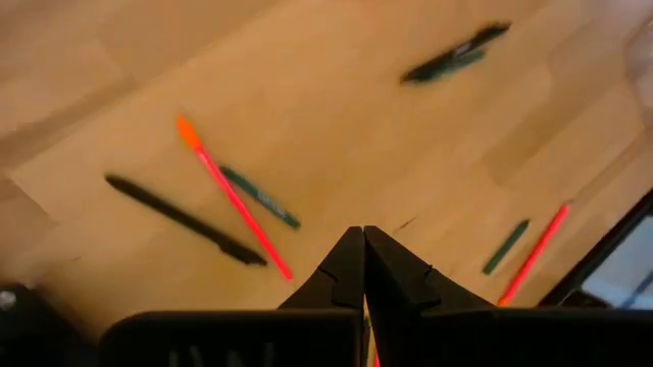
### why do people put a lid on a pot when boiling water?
it keeps the heat in so the water boils faster.

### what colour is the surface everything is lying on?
it's a light brown wood colour.

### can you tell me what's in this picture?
it's a blurry view past a black gripper of several pens, pencils or crayon-like sticks scattered on a wooden surface, with part of a dark-edged device at the right.

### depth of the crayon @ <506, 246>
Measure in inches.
16.1

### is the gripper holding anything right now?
nothing that i can see

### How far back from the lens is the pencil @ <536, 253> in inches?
16.7

